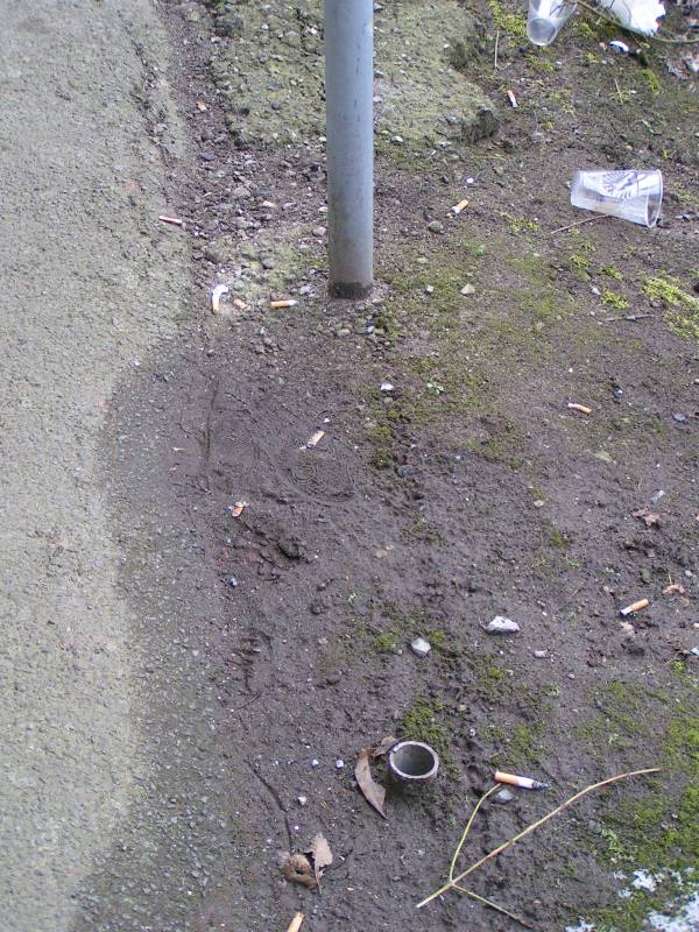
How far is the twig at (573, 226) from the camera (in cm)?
251.4
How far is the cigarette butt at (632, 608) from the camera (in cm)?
186.4
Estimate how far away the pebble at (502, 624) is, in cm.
184.1
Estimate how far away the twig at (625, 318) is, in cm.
231.8
